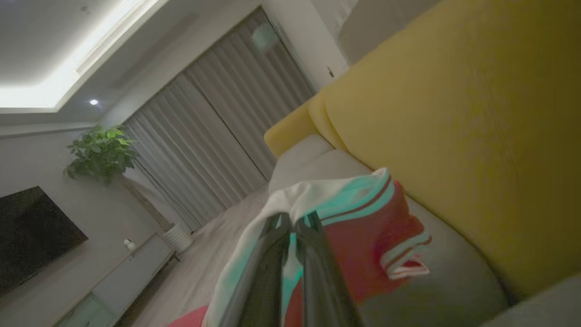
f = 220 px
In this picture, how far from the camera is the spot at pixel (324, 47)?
Approximately 66.0 in.
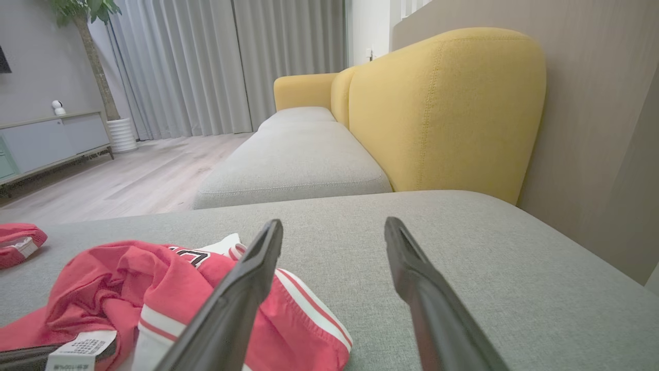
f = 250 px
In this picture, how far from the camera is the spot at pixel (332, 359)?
Approximately 7.0 in.
